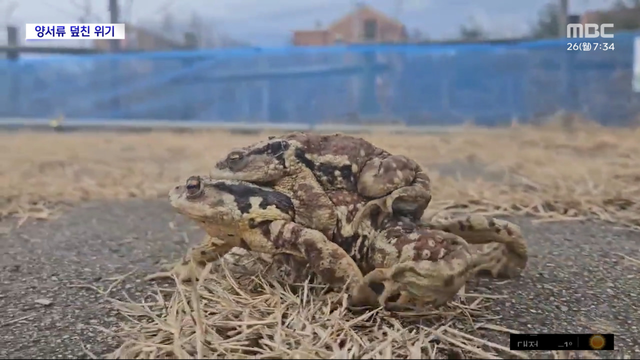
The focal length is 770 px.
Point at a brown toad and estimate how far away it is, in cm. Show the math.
Location: (336, 261)
Edges: (172, 202), (469, 277)
Size in pixels = sqrt((469 - 172)**2 + (277 - 202)**2) = 306 px
Actual size ~ 9.7 cm
Distance = focal length * actual size / size in pixels = 770 * 9.7 / 306 = 24.4 cm
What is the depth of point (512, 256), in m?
0.282
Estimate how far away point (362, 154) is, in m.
0.251
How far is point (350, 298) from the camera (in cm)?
23.9
